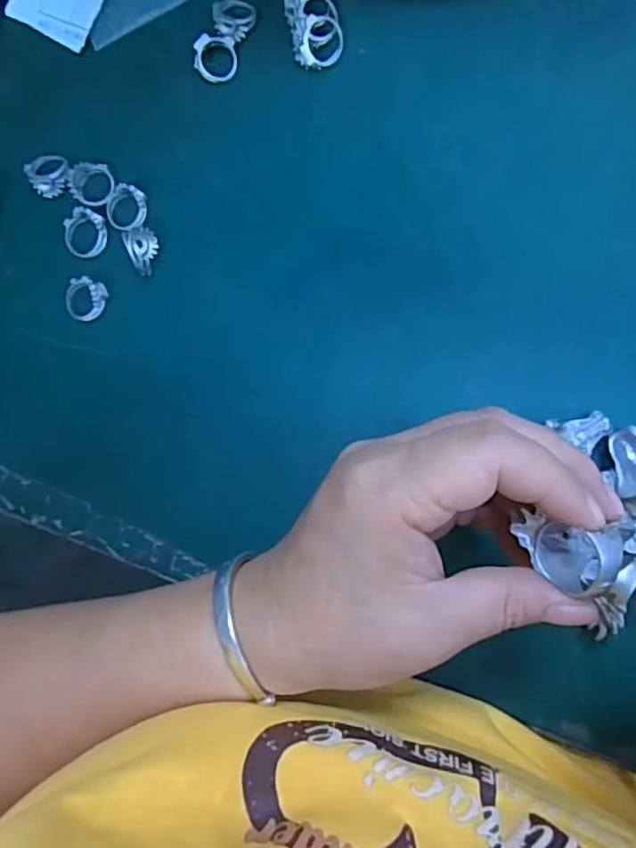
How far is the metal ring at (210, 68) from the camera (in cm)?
30.8
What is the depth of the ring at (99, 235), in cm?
30.9
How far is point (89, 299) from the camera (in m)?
0.304
